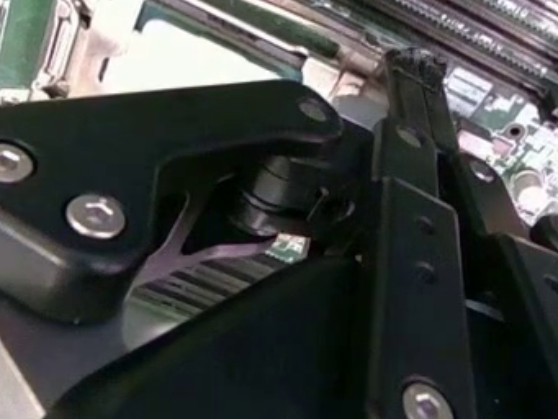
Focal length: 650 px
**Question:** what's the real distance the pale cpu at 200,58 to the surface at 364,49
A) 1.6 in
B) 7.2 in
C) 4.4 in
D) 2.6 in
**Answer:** A)

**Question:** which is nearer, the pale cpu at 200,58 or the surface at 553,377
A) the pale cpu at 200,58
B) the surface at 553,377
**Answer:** B)

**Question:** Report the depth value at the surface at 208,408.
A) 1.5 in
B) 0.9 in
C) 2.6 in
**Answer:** C)

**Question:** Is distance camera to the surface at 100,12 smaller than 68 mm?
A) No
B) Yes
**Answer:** A)

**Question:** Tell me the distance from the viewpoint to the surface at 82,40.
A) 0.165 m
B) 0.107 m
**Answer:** A)

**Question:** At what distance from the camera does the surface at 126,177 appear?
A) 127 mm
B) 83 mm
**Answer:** B)

